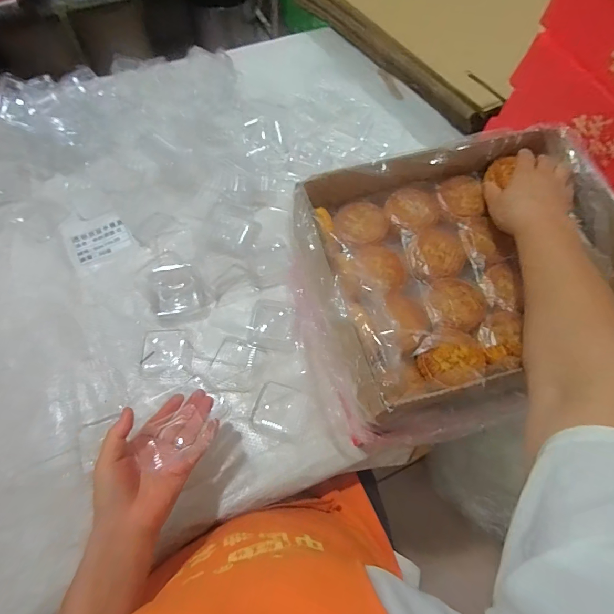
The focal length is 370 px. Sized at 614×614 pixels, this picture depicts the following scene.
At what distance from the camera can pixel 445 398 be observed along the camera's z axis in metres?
0.362

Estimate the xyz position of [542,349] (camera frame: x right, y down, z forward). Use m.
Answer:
(0.210, 0.039, 0.340)

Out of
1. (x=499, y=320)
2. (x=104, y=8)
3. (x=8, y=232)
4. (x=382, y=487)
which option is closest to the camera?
(x=499, y=320)

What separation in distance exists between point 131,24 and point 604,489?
2.000m

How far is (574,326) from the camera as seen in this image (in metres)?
0.322

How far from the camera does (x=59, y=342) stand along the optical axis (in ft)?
1.809

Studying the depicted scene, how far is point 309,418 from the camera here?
528mm

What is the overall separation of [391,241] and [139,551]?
1.464 ft

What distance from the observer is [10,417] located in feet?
1.645

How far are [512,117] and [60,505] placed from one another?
35.06 inches

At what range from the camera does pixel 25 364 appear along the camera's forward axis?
1.771 feet

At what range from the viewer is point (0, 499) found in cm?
45.4

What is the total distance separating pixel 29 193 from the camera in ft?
2.240

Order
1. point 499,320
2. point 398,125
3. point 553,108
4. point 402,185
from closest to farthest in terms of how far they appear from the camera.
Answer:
point 499,320, point 402,185, point 553,108, point 398,125

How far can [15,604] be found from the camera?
39.9 cm

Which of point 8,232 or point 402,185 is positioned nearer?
point 402,185

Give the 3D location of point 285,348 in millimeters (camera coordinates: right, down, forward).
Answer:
(-33, 65, 560)

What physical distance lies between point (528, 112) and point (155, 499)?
748mm

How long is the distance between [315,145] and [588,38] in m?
0.422

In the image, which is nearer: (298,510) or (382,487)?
(298,510)

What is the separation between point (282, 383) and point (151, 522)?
0.256 metres

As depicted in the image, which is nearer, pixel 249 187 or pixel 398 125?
pixel 249 187

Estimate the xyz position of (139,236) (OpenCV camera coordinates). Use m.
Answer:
(-0.302, -0.126, 0.653)
